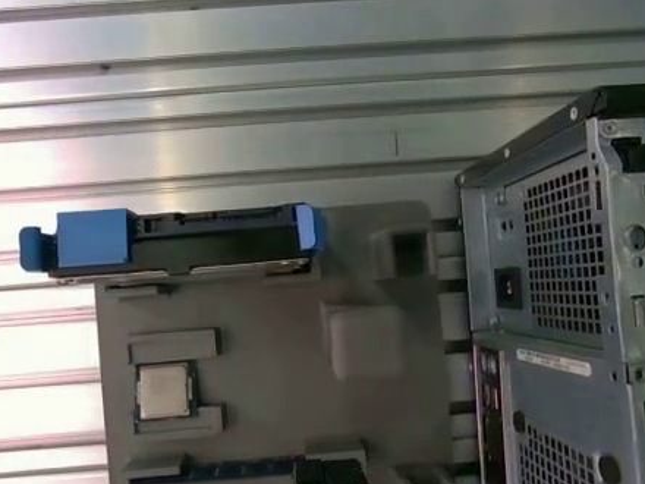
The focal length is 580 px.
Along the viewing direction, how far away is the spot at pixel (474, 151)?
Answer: about 39.5 centimetres
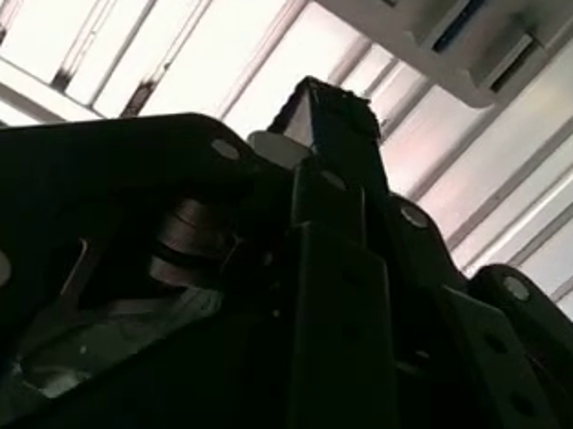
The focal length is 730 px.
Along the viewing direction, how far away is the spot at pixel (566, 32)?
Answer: about 36.1 centimetres
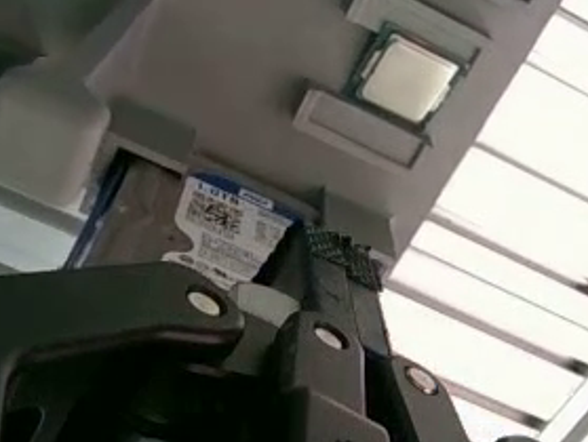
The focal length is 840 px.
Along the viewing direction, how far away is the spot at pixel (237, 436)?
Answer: about 10.8 centimetres
